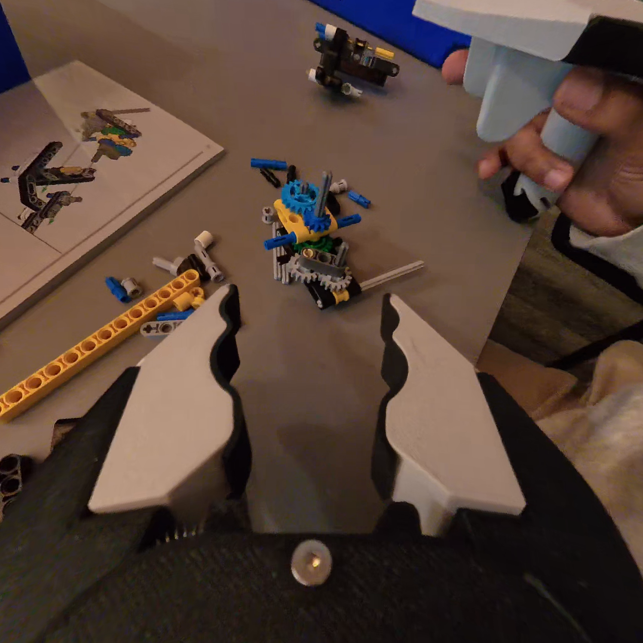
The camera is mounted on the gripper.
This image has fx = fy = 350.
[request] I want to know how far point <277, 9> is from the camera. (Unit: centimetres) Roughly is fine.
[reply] The estimated depth of point <277, 9> from the camera is 33 cm.
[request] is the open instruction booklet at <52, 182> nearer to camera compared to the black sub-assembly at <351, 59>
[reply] yes
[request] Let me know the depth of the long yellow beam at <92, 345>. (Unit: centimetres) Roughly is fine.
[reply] In this image, the depth of the long yellow beam at <92, 345> is roughly 16 cm.
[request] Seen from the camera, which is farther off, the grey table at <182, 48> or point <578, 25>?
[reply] As for the grey table at <182, 48> and point <578, 25>, the farther away is the grey table at <182, 48>.
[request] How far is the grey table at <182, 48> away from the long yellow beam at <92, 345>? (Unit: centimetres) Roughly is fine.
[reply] From the grey table at <182, 48> to the long yellow beam at <92, 345> it is 25 cm.
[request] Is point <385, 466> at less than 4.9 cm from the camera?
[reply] no
